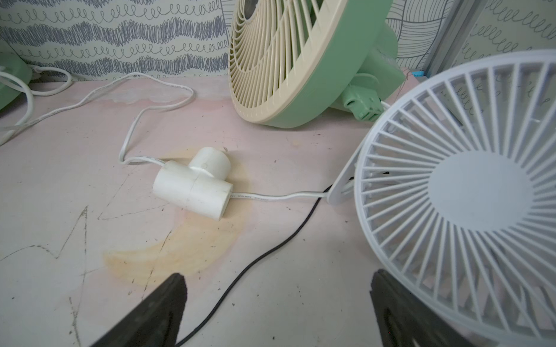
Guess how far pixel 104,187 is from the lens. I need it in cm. That's 22.5 centimeters.
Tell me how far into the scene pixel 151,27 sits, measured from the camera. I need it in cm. Around 36.2 centimeters.
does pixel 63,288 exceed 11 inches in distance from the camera no
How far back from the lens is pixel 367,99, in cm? Looks like 20.5 centimeters.
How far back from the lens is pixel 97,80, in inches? I'd say 16.7 inches.
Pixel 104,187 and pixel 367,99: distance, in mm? It comes to 302 millimeters.
